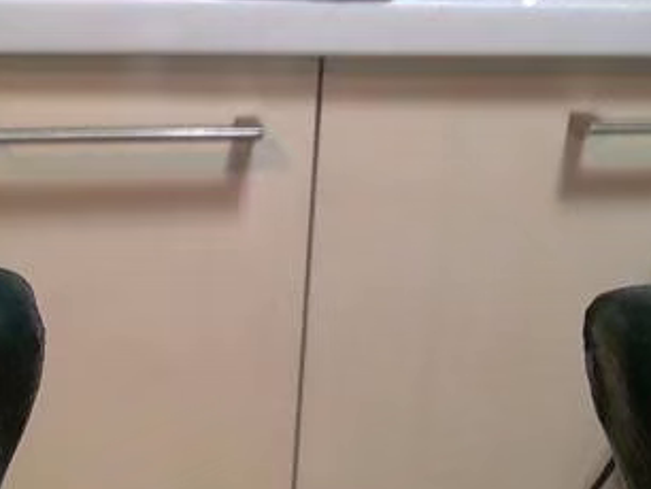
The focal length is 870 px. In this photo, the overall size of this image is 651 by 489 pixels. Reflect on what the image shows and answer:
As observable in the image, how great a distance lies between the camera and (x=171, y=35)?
52.0 centimetres

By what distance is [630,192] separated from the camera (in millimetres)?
676

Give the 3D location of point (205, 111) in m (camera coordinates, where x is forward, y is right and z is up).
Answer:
(0.554, -0.078, 0.085)

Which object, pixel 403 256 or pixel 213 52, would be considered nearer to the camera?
pixel 213 52

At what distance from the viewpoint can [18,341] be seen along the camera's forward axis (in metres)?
0.09

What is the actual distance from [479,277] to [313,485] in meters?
0.22

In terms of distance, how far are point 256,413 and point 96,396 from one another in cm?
12.5

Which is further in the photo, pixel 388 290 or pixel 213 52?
pixel 388 290

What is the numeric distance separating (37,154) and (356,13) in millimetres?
221

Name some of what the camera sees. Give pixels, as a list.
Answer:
- cream cabinet (130,415)

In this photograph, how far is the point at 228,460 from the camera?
2.263 ft

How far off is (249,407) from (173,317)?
0.10 m

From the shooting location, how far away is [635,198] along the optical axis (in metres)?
0.68

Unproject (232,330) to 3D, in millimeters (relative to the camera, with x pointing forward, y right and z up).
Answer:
(636, -69, -64)

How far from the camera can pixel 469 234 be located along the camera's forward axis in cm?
65.4

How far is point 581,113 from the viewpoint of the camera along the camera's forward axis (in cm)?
63.5

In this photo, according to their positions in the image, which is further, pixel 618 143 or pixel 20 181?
pixel 618 143

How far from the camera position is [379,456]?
0.73 meters
